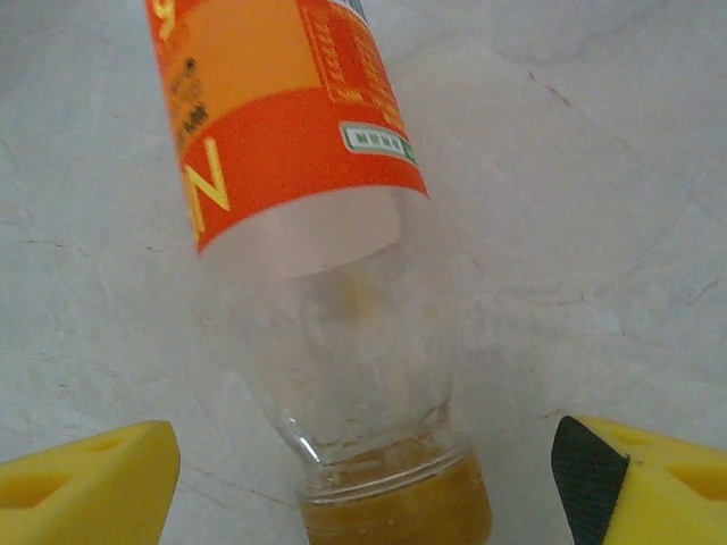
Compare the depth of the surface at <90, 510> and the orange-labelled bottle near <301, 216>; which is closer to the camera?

Between the orange-labelled bottle near <301, 216> and the surface at <90, 510>, the nearer to the camera turns out to be the surface at <90, 510>.

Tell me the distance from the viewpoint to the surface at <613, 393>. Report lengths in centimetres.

The depth of the surface at <613, 393> is 11.2 centimetres.

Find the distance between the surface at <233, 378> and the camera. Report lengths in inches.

The surface at <233, 378> appears at a camera distance of 5.5 inches.

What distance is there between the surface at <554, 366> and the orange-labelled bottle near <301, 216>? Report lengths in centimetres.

The surface at <554, 366> and the orange-labelled bottle near <301, 216> are 7.9 centimetres apart.

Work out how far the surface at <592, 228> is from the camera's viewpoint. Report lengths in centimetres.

The camera is separated from the surface at <592, 228> by 12.3 centimetres.

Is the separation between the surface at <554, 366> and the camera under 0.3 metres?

Yes

